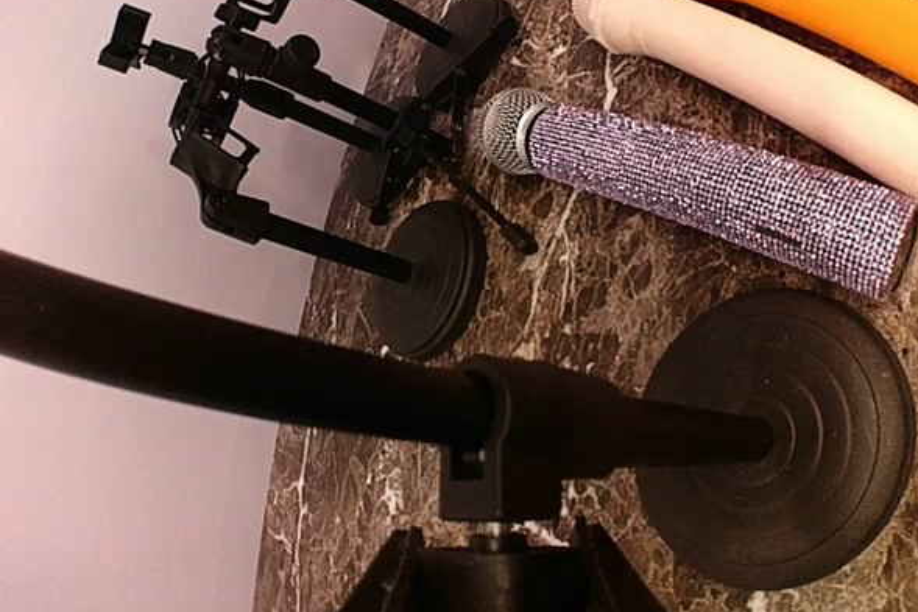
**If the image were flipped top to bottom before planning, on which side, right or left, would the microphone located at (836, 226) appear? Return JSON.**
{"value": "right"}

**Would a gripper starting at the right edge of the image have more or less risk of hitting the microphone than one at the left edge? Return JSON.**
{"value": "more"}

